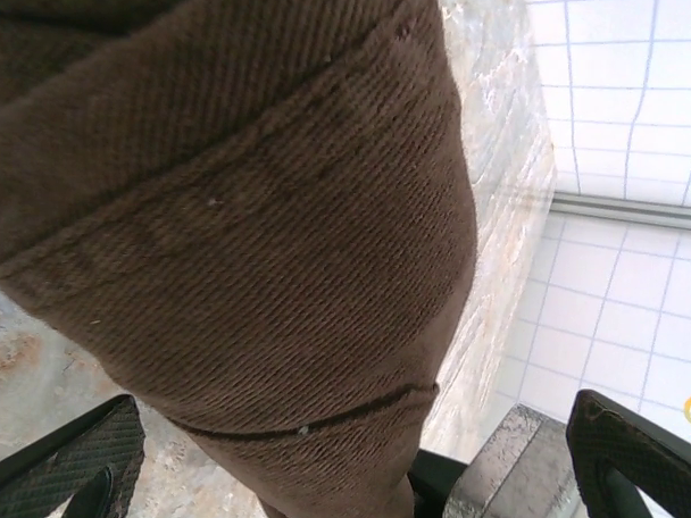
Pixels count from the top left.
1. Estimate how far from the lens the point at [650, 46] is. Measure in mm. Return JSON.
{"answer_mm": 454}
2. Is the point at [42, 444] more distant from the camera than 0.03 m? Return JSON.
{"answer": true}
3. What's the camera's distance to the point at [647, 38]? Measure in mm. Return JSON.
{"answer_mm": 447}
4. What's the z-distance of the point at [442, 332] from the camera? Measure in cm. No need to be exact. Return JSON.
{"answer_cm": 10}
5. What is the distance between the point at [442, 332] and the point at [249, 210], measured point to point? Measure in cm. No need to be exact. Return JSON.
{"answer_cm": 5}
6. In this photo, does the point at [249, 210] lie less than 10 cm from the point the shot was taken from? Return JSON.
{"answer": true}
